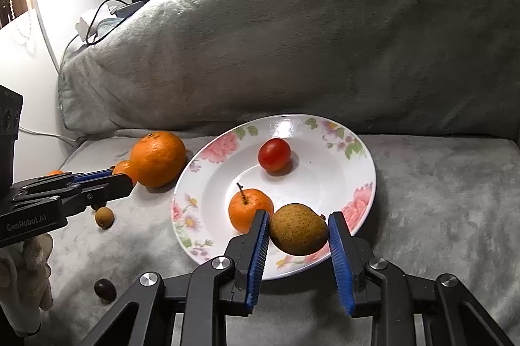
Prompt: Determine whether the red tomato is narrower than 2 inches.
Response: yes

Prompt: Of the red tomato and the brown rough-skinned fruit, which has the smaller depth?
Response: the brown rough-skinned fruit

